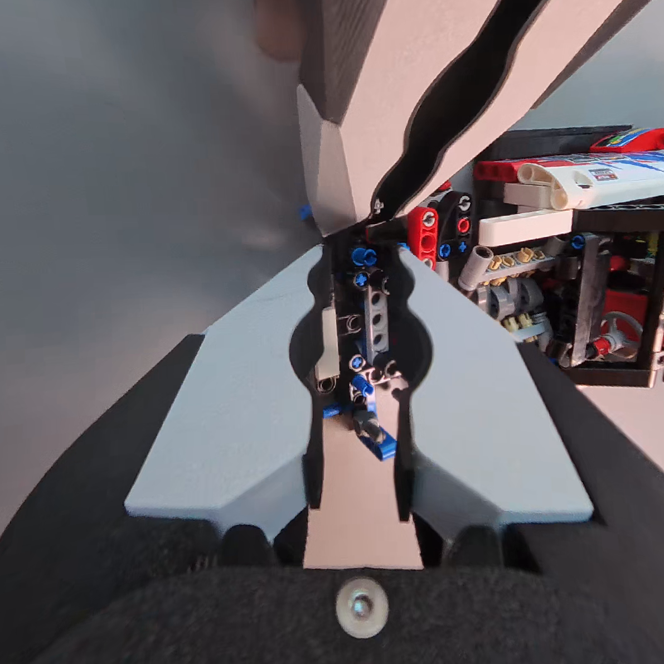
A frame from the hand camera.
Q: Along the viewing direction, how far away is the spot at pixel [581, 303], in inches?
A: Estimated at 6.3 inches.
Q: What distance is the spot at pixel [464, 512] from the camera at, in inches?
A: Maybe 2.7 inches.
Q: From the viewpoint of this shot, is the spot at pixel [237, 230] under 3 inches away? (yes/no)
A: No
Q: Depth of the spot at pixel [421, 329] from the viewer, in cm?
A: Looks like 9.8 centimeters.
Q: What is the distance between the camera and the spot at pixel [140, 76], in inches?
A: Around 4.9 inches.
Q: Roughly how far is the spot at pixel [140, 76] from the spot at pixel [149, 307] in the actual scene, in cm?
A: The distance is about 6.8 centimeters.
